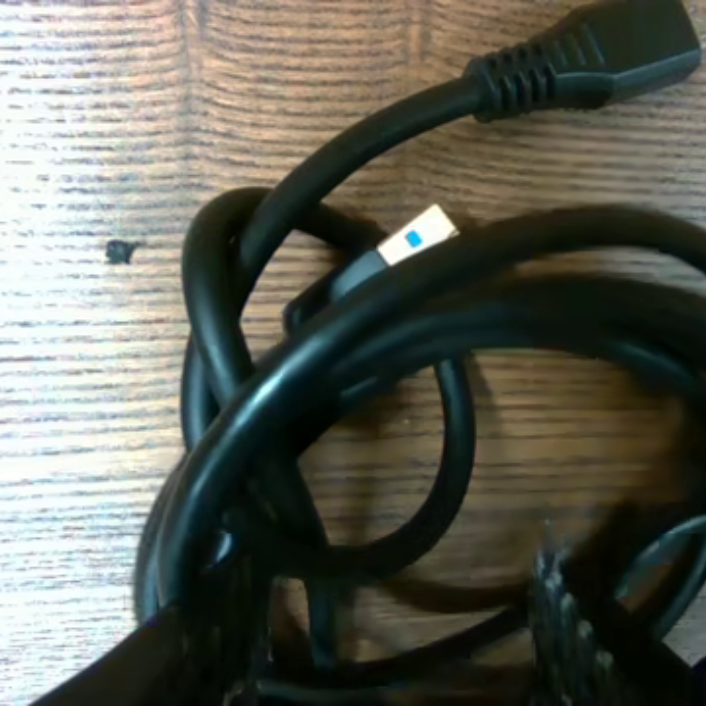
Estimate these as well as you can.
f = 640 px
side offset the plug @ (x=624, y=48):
Right by 3 centimetres.
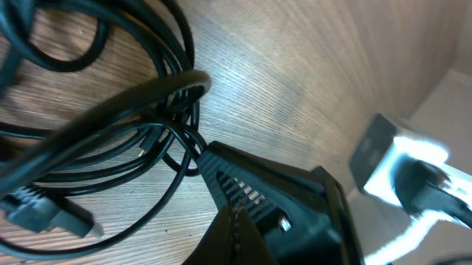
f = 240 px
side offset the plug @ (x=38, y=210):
Left by 11 centimetres.
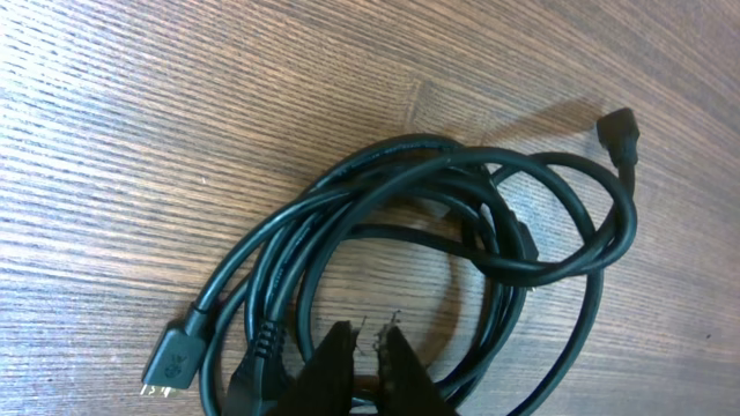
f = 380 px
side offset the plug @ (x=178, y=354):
Left by 6 centimetres.
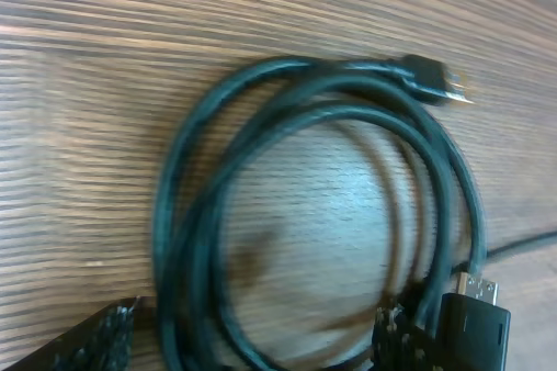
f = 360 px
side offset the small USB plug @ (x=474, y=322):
Right by 9 centimetres.
